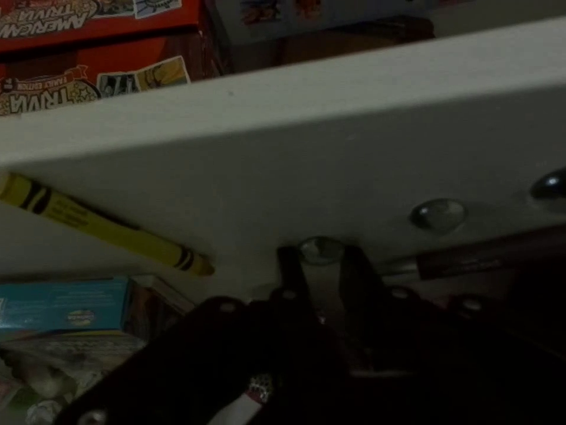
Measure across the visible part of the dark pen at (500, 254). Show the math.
Actual size ~ 1.1 cm
Opposite edges: (497, 238), (503, 268)
Size in pixels = sqrt((503 - 497)**2 + (268 - 238)**2) = 31 px
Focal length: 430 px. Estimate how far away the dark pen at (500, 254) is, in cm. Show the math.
Depth = focal length * actual size / size in pixels = 430 * 1.1 / 31 = 15.3 cm
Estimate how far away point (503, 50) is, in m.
0.10
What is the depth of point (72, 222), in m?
0.14
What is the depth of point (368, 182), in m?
0.13
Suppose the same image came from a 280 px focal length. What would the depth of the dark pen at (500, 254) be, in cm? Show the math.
Depth = focal length * actual size / size in pixels = 280 * 1.1 / 31 = 9.9 cm
